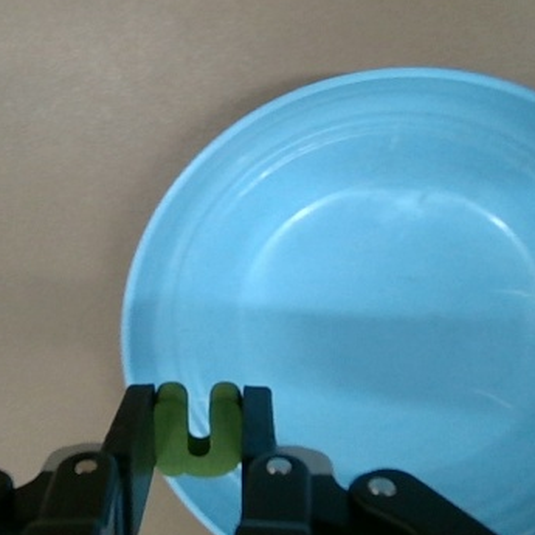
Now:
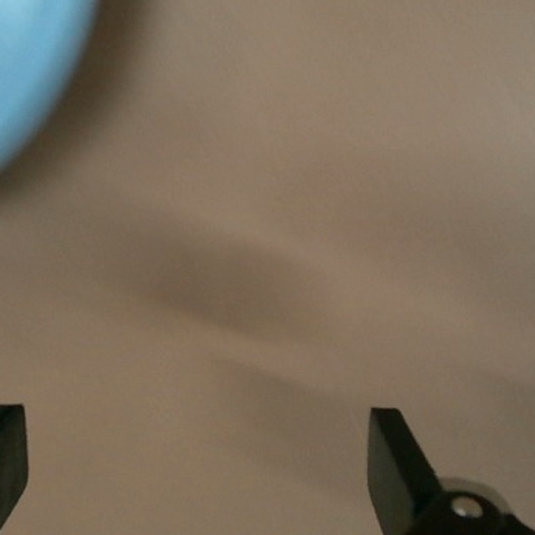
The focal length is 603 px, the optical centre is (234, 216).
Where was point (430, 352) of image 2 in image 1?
out of view
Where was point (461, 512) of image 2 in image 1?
on the gripper
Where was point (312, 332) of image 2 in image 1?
out of view
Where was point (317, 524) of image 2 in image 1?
out of view
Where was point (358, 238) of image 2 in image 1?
out of view
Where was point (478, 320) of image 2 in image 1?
out of view
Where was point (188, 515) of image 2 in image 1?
out of view
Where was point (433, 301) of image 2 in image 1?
out of view
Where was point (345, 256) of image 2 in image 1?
out of view
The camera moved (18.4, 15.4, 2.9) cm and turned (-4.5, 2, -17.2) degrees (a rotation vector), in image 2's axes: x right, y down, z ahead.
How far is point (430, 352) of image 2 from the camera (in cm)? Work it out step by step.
Match in image 1: out of view, so can't triangulate
Depth by eye ≈ 21.1 cm
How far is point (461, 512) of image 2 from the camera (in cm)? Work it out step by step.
Match in image 1: it moves with the camera, so can't triangulate
Depth by eye ≈ 10.4 cm
